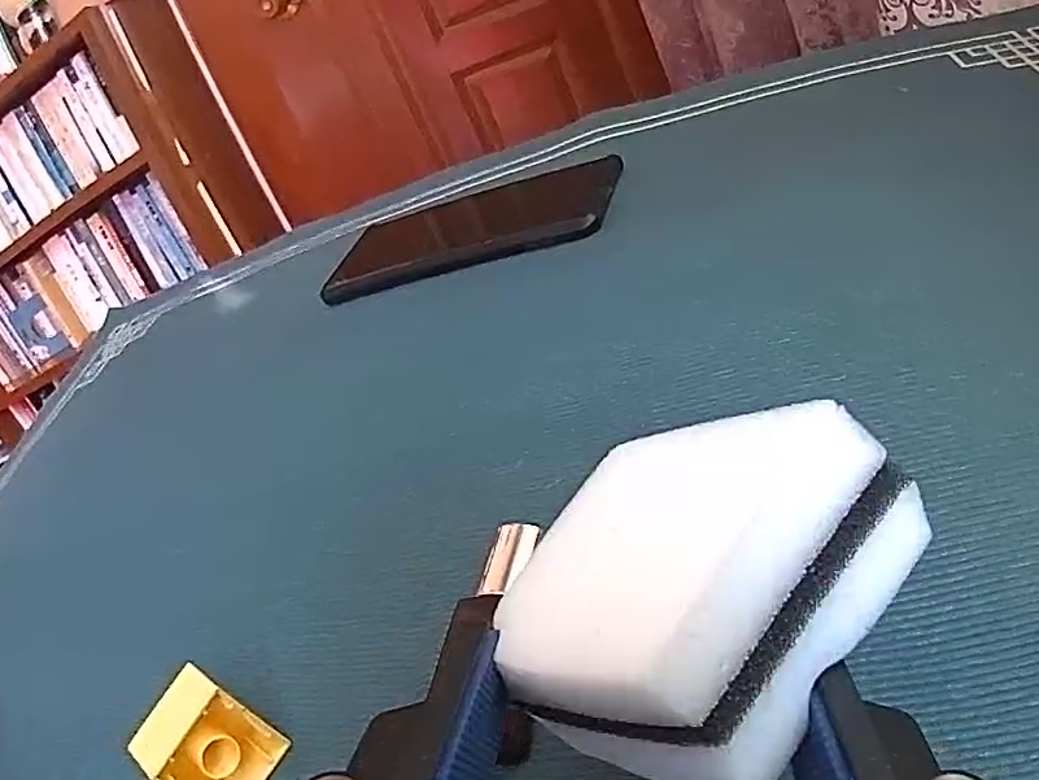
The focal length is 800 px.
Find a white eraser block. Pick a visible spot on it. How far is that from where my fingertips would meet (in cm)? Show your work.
Where the fingertips would meet: pixel (641, 656), depth ≈ 12.9 cm
White eraser block: pixel (680, 552), depth ≈ 9.9 cm
Forward = object depth - fingertip depth = 9.9 - 12.9 = -3.0 cm
Right of the fingertips ≈ 0.5 cm
Down from the fingertips ≈ -2.2 cm
Total distance = √(forward² + right² + down²) = √((-3.0)² + 0.5² + (-2.2)²) = 3.8 cm
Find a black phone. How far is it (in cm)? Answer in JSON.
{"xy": [557, 205], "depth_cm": 37.0}
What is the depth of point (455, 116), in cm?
120.9
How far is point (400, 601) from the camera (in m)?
0.22
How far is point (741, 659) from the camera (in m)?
0.09
